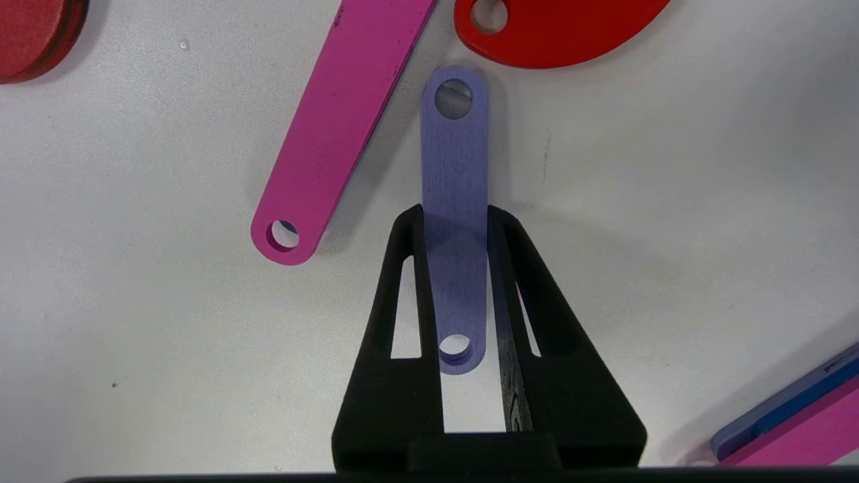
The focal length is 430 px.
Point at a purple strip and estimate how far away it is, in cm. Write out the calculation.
Position in the image: (454, 202)
Endpoints: (454, 65), (454, 374)
Span in the image = 374 - 65 = 309 px
Physical span ≈ 8.8 cm
Distance = focal length · physical span / span in the image = 430 · 8.8 / 309 = 12.2 cm
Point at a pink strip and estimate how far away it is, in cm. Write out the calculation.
Position in the image: (335, 127)
Endpoints: (299, 104), (369, 137)
Span in the image = √((369 - 299)² + (137 - 104)²) = 77 px
Physical span ≈ 2.0 cm
Distance = focal length · physical span / span in the image = 430 · 2.0 / 77 = 11.2 cm
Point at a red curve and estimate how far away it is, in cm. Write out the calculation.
Position in the image: (556, 31)
Endpoints: (457, 34), (636, 34)
Span in the image = 636 - 457 = 179 px
Physical span ≈ 4.4 cm
Distance = focal length · physical span / span in the image = 430 · 4.4 / 179 = 10.6 cm
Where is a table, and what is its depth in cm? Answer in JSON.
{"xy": [671, 202], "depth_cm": 12.5}
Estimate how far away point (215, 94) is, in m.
0.124
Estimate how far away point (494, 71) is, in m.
0.116
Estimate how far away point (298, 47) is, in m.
0.118
